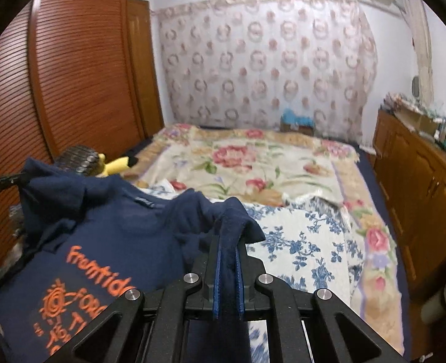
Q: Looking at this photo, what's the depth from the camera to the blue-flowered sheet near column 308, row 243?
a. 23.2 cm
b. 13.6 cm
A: a.
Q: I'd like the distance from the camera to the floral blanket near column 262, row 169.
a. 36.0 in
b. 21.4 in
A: a.
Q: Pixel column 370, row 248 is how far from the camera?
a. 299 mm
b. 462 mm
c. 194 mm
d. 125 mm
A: b.
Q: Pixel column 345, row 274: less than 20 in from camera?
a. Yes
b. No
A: a.
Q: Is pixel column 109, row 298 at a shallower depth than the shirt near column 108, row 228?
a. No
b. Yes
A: b.
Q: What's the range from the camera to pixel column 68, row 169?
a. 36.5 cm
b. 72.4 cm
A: a.
